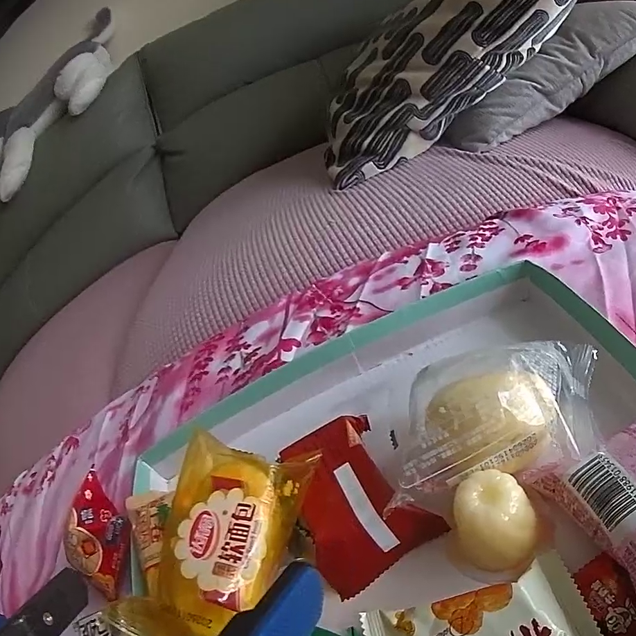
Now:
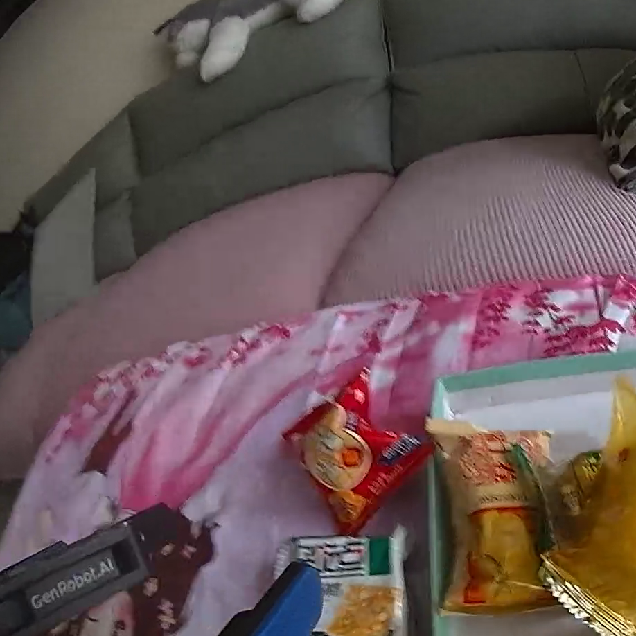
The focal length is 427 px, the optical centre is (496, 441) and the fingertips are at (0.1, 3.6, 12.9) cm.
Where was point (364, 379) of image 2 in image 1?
[90, 478]
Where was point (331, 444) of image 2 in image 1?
[73, 542]
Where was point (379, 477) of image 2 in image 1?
[113, 556]
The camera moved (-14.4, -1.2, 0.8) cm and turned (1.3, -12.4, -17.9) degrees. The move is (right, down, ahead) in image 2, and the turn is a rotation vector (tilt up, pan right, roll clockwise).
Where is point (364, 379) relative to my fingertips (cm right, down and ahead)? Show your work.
Match in image 1: (90, 478)
Lens distortion: too large to triangulate
Estimated depth ≈ 22.9 cm
Right of the camera ≈ -7.4 cm
Down from the camera ≈ -3.5 cm
From the fingertips = (right, down, depth) - fingertips = (-7.4, -3.5, 22.9) - (0.1, 3.6, 12.9) = (-7.5, -7.1, 10.0) cm
Would the fingertips close on that exact spot? no
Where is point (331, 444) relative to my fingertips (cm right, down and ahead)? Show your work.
Match in image 1: (73, 542)
Lens distortion: too large to triangulate
Estimated depth ≈ 19.9 cm
Right of the camera ≈ -8.1 cm
Down from the camera ≈ 0.1 cm
From the fingertips = (right, down, depth) - fingertips = (-8.1, 0.1, 19.9) - (0.1, 3.6, 12.9) = (-8.2, -3.5, 7.0) cm
Would the fingertips close on that exact spot? no
